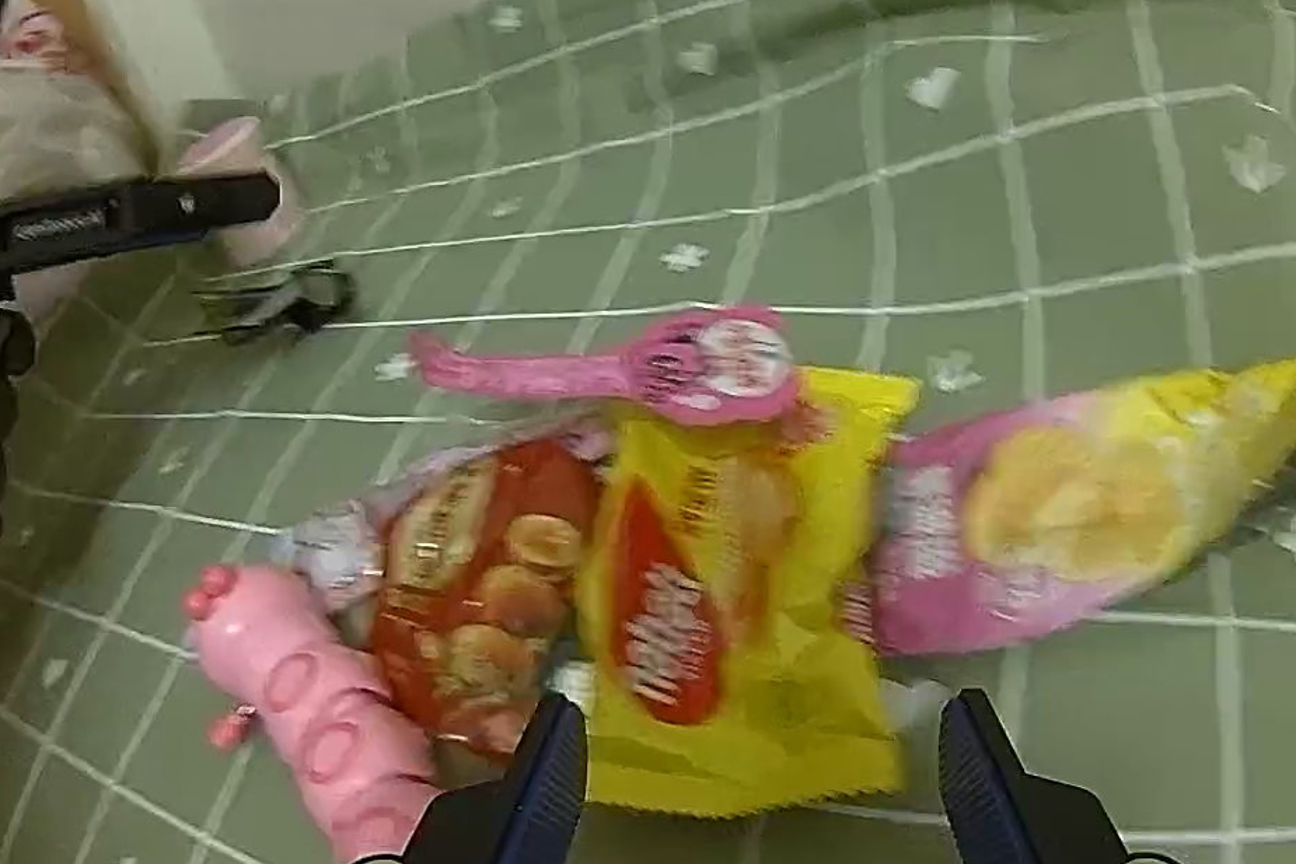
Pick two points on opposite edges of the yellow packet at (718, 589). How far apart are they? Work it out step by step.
Physical size ≈ 5.7 cm
Edge pixels: (580, 583), (850, 596)
Size in pixels = √((850 − 580)² + (596 − 583)²) = 270 px
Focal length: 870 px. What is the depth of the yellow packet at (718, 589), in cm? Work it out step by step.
Depth = focal length × physical size ÷ size in pixels = 870 × 5.7 ÷ 270 = 18.4 cm
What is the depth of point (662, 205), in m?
0.310
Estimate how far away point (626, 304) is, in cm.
28.1
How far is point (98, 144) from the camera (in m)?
0.324
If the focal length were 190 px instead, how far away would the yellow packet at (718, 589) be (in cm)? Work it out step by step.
Depth = focal length × physical size ÷ size in pixels = 190 × 5.7 ÷ 270 = 4.0 cm
